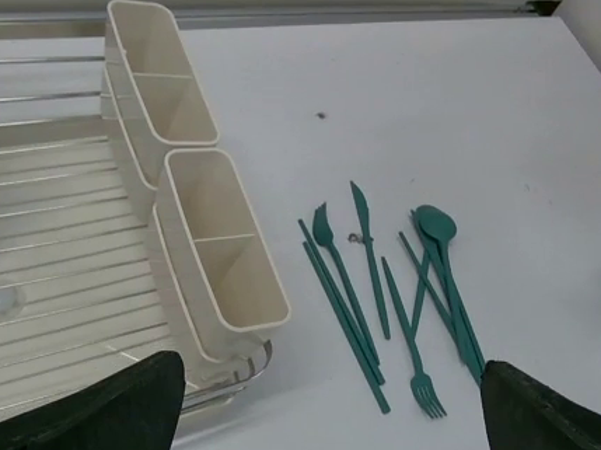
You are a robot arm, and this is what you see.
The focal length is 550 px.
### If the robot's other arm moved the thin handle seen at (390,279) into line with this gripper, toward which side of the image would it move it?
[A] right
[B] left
B

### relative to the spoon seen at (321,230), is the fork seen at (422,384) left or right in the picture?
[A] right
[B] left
A

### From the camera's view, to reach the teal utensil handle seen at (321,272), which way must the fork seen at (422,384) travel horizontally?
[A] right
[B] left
B

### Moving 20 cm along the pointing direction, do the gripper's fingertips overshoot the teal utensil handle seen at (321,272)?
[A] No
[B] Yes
A

